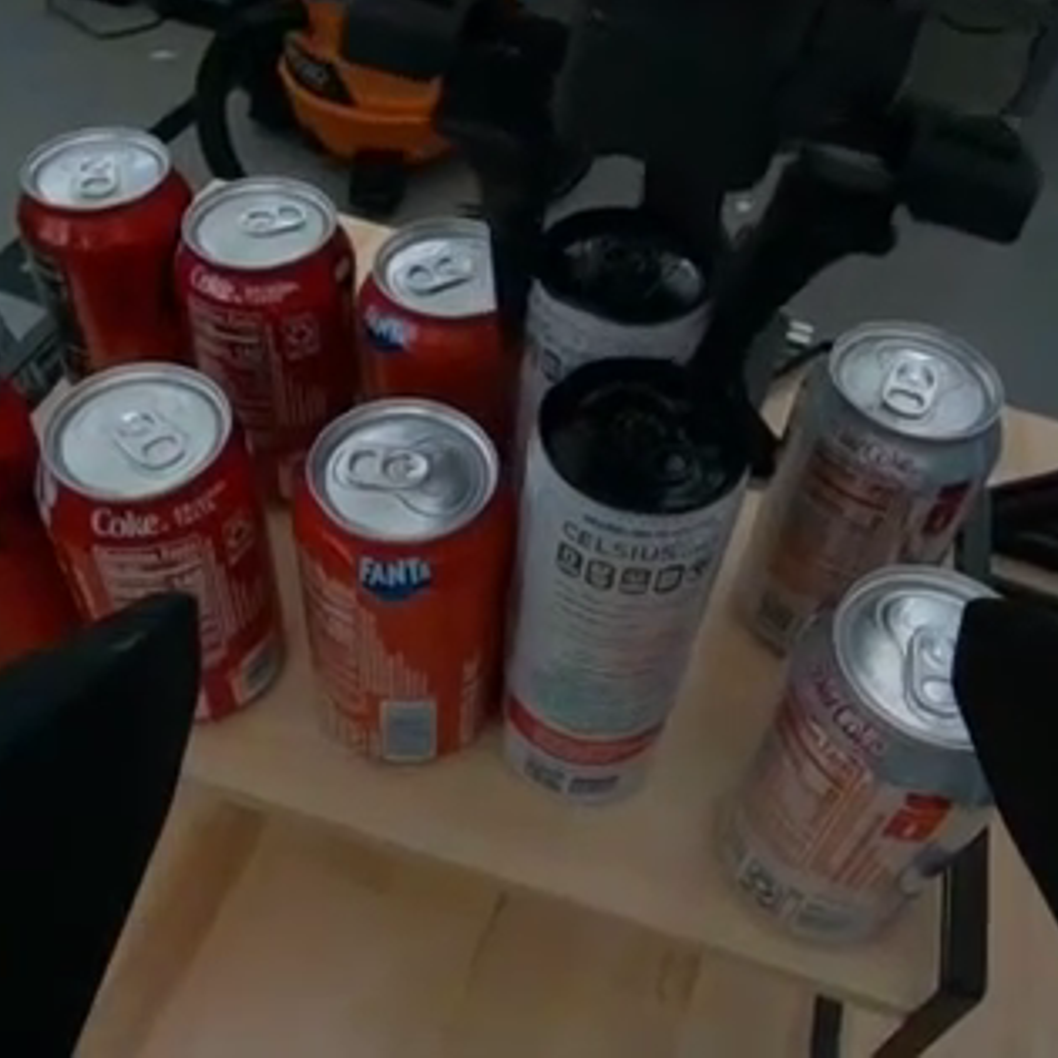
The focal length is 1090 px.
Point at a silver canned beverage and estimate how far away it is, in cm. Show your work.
Pixel: (636, 448)
Edges: (517, 548), (703, 608)
Span in pixels = sqrt((703 - 517)^2 + (608 - 548)^2) = 195 px
True span: about 5.2 cm
Depth = focal length * true span / span in pixels = 1090 * 5.2 / 195 = 29.1 cm
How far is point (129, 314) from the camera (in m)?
0.413
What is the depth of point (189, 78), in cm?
256.0
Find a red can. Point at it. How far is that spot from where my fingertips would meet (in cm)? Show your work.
Where the fingertips would meet: at (591, 654), depth: about 11.0 cm
Red can: at (152, 502), depth: about 30.3 cm
Ahead = object depth - fingertip depth = 30.3 - 11.0 = 19.3 cm
Right of the fingertips: about -10.4 cm
Down from the fingertips: about -0.8 cm
Distance = sqrt(ahead^2 + right^2 + down^2) = sqrt(19.3^2 + (-10.4)^2 + (-0.8)^2) = 21.9 cm
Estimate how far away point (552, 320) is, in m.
0.319
